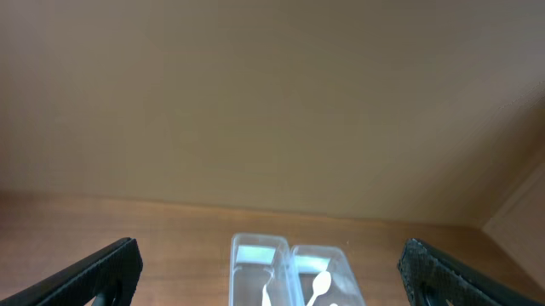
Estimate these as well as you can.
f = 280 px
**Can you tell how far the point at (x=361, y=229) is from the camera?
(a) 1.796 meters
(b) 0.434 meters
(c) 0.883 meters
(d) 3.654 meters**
(c)

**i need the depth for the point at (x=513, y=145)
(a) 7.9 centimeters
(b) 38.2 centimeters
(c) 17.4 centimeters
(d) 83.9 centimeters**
(d)

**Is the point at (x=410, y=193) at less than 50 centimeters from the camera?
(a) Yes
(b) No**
(b)

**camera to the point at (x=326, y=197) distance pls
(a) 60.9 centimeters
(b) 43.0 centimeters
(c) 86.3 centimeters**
(c)

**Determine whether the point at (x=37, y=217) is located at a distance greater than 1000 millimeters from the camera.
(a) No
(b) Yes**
(a)

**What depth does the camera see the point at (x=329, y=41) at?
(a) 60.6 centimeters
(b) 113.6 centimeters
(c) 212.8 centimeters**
(a)

